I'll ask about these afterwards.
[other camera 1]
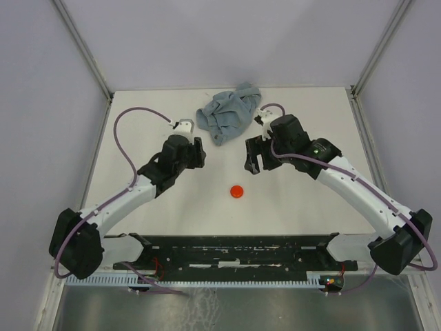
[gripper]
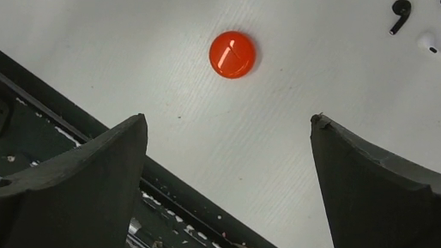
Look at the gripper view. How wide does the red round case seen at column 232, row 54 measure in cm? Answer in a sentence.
It's about 4.8 cm across.
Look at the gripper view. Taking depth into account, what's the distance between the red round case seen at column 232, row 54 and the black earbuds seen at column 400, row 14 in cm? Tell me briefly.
Roughly 16.2 cm.
